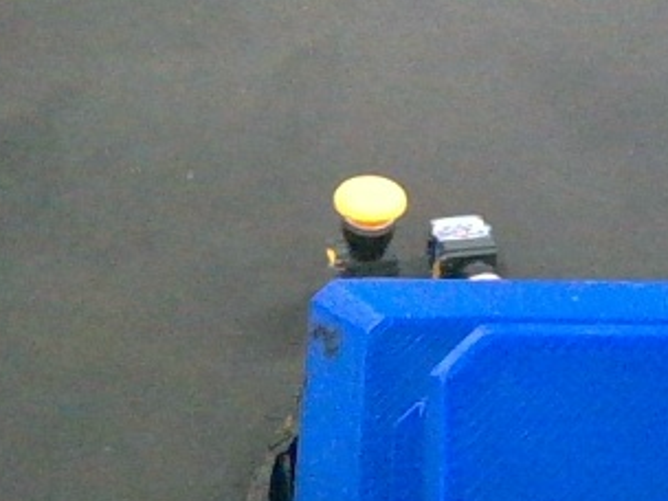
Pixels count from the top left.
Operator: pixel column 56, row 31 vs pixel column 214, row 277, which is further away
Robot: pixel column 56, row 31
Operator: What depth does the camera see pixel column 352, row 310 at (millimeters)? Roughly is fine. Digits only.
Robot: 81
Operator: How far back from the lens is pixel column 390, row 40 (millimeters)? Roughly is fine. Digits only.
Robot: 831
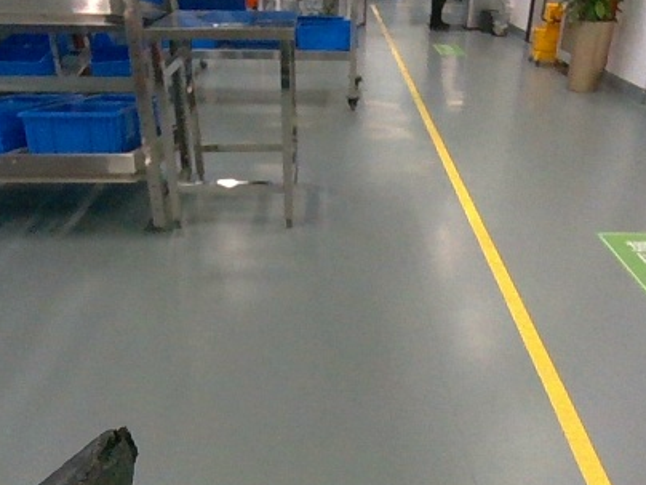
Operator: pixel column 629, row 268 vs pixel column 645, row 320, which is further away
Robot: pixel column 629, row 268
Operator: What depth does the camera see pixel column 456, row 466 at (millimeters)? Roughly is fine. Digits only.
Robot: 1451
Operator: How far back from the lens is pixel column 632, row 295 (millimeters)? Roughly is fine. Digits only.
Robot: 2197
